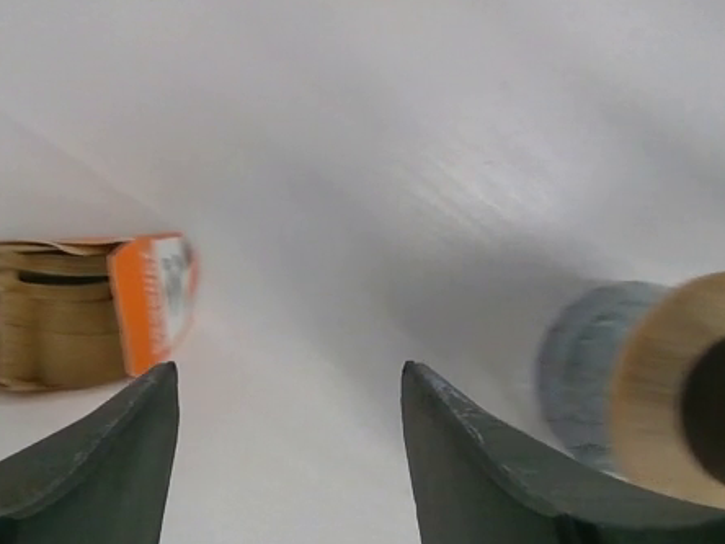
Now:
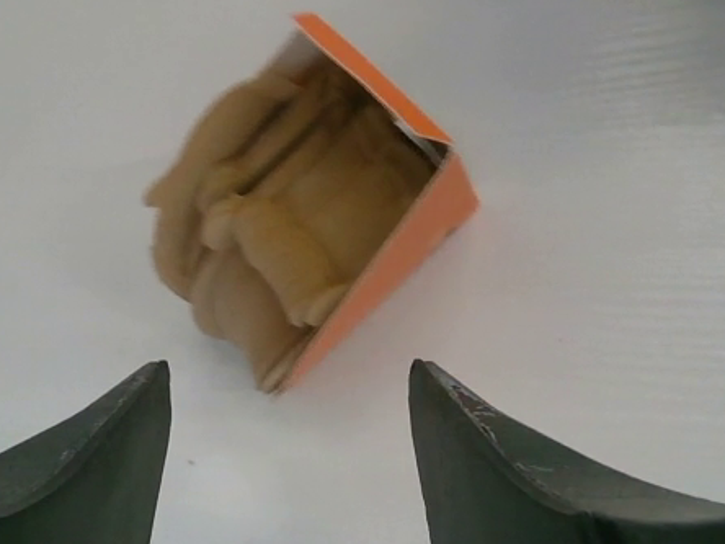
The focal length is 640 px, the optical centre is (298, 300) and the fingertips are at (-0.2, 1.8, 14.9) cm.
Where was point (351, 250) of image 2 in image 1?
[66, 367]
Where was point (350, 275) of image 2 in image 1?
[53, 384]
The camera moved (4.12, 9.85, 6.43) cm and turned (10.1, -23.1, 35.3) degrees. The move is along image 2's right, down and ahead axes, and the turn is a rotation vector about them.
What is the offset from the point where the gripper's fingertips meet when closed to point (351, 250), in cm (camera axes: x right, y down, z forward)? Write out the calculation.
Same point in image 1: (66, 367)
Lens distortion: small
Corrected for the turn = (66, 367) rotated by (-10.1, 23.1, -35.3) degrees = (429, 520)
Shift in y = 520 − 250 = 270 px
Pixels from centre = 520 − 300 = 220 px
Depth = (focal length × move down − pixels from centre × move ahead) / shift = (640 × 9.85 − 220 × 6.43) / 270 = (6304 − 1414.6) / 270 = 4889.4 / 270 = 18.1 cm
Right of the camera = (x − centre x) × depth / focal length = (351 − 298) × 18.1 / 640 = 1.5 cm
Down from the camera = (y − centre y) × depth / focal length = (250 − 300) × 18.1 / 640 = -1.4 cm
Offset = (right, down, depth) − fingertips = (1.5, -1.4, 18.1) − (-0.2, 1.8, 14.9) = (1.7, -3.2, 3.2) cm
If I closed now, would that point be between the fingertips? no
